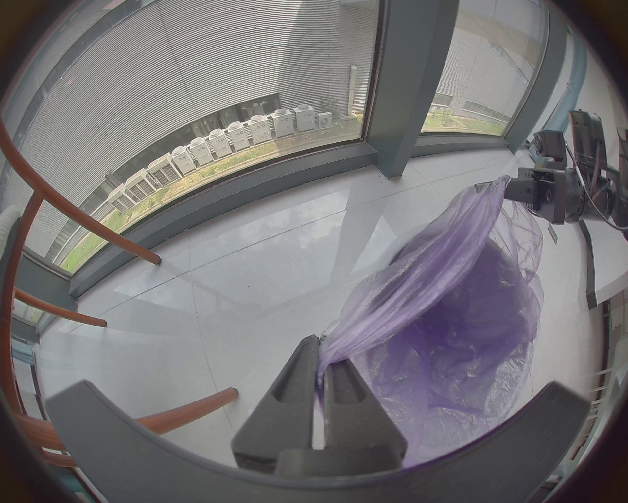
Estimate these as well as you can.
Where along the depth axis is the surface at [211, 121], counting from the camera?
11.9 in

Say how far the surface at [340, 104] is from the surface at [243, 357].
26.7 in

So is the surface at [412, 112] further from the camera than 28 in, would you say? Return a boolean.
False

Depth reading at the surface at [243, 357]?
12.1 in

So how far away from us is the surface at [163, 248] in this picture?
16.3 in

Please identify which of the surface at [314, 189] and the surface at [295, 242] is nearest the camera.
The surface at [295, 242]

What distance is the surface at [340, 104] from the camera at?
15.2 in

